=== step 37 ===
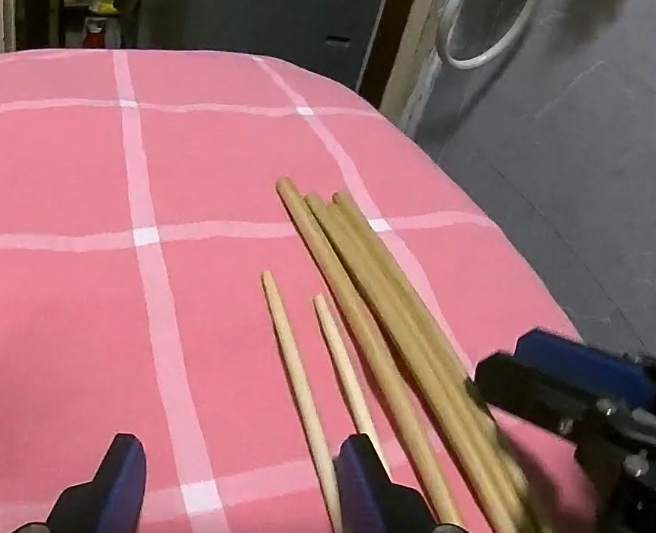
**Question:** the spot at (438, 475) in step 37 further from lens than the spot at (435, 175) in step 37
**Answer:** No

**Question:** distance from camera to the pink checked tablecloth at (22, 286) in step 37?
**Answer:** Roughly 134 millimeters

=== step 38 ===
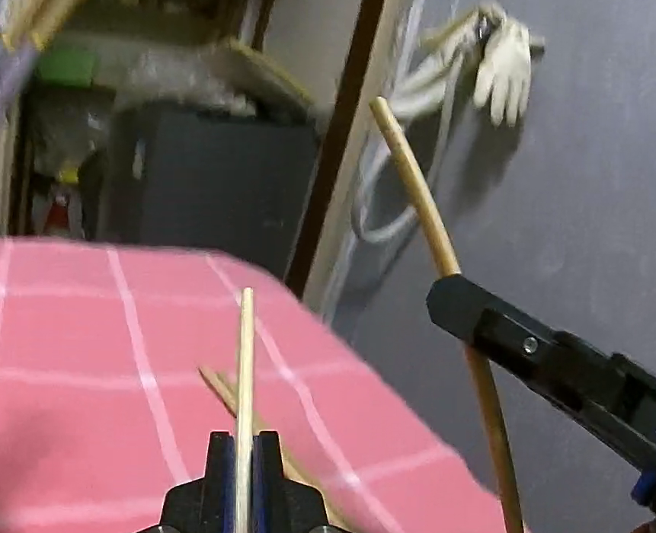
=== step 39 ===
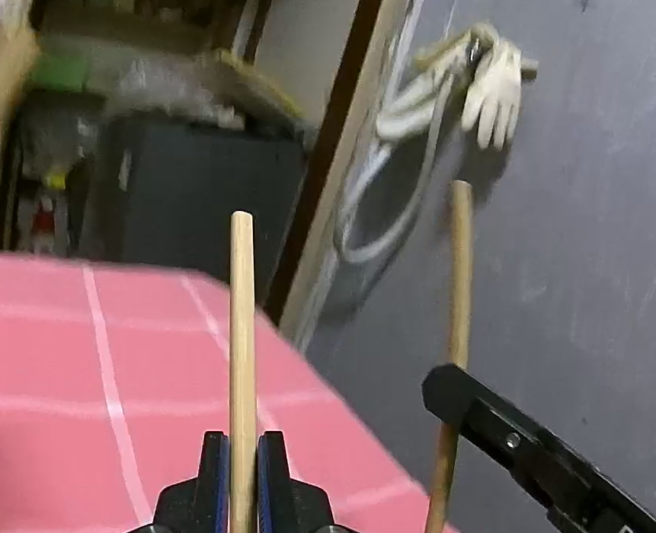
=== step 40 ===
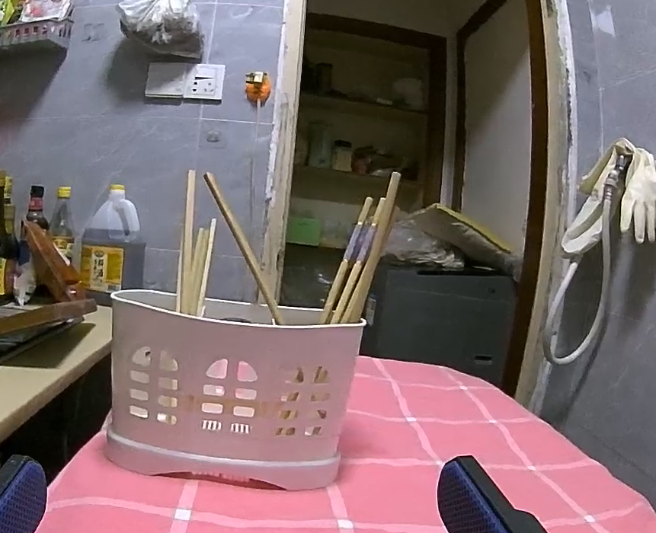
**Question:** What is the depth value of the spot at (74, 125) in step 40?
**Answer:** Roughly 928 millimeters

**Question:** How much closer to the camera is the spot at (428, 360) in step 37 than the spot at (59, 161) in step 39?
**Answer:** 1554 millimeters

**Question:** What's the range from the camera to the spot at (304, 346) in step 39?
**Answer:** Roughly 1117 millimeters

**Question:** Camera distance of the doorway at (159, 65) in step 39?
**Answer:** Roughly 1207 millimeters

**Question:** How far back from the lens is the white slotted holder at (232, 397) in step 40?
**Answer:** Roughly 308 millimeters

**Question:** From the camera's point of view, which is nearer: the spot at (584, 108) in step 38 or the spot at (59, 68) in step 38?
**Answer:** The spot at (584, 108) in step 38

